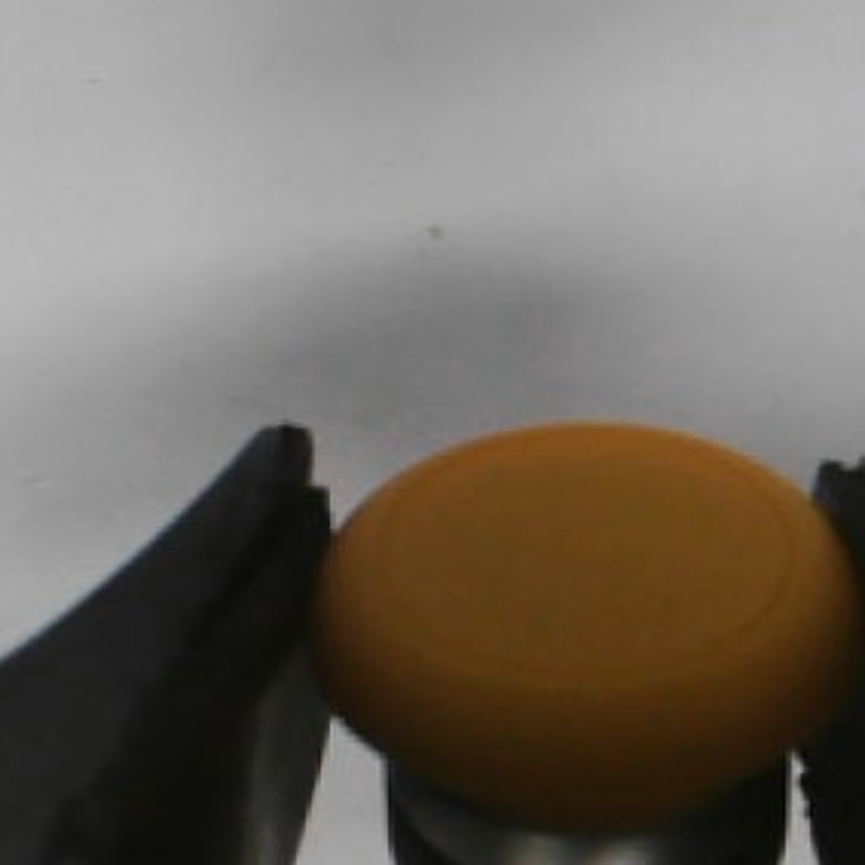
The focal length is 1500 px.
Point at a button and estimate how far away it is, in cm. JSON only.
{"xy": [585, 622], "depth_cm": 9.6}
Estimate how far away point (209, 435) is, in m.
0.219
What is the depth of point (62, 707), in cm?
7.7
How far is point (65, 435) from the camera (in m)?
0.217
